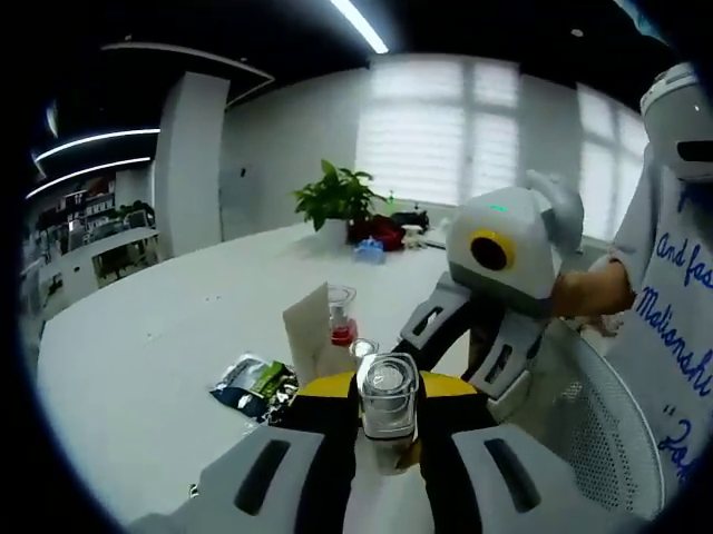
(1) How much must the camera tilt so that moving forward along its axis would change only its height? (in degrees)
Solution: 71
